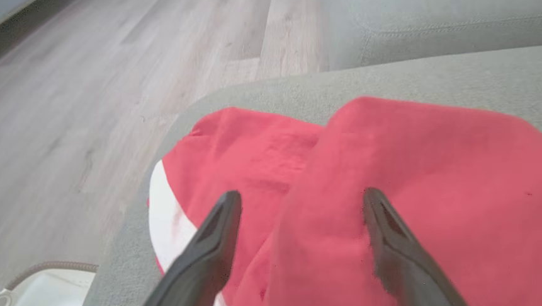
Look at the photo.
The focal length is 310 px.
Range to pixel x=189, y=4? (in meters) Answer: 1.817 meters.
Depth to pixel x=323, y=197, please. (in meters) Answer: Estimated at 0.108 meters.
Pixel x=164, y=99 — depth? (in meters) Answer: Around 1.137 meters.
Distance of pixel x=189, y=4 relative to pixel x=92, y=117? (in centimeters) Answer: roughly 99.2 centimeters
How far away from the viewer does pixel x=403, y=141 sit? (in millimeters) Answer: Roughly 116 millimeters.
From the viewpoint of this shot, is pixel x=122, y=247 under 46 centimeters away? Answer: yep
